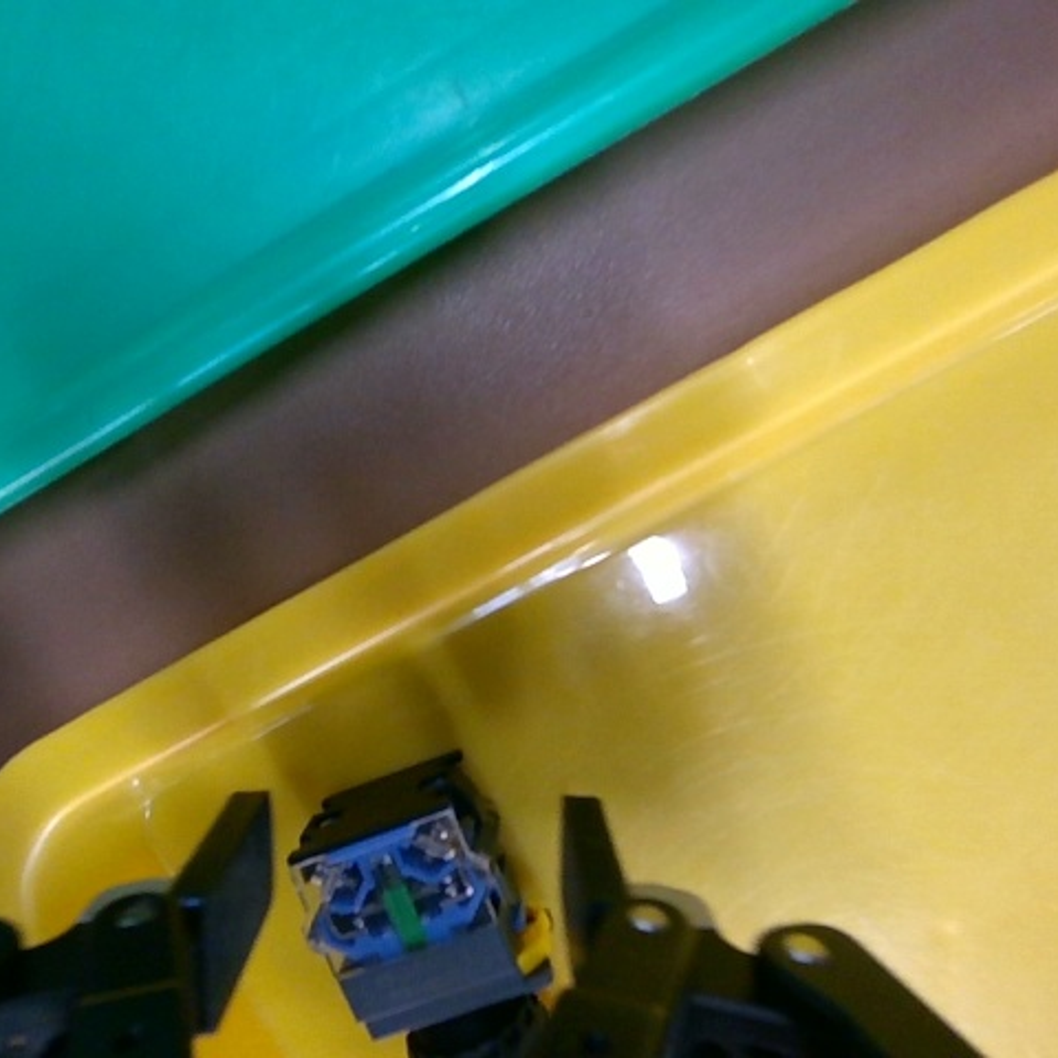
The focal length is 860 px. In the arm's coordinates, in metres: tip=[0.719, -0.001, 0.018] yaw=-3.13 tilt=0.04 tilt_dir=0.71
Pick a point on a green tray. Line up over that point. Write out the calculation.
Green tray: pixel (47, 214)
Where the gripper would land: (421, 842)
Offset right in the picture: about -0.072 m
Offset up in the picture: about 0.121 m
Picture right, in the arm's axes = (cos(yaw), sin(yaw)) = (cos(-3.13), sin(-3.13)) = (-1.000, -0.012)
Picture up, in the arm's axes = (-sin(yaw), cos(yaw)) = (0.012, -1.000)
Move = offset right * picture right + offset up * picture up = -0.072 * (-1.000, -0.012) + 0.121 * (0.012, -1.000) = (0.073, -0.120) m
New position = tip + move = (0.719, -0.001) + (0.073, -0.120) = (0.792, -0.121) m
Distance to move = sqrt(0.073^2 + (-0.120)^2) = 0.140 m
Lined up before moving (within 0.02 m)? 0.140 >= 0.02, so no
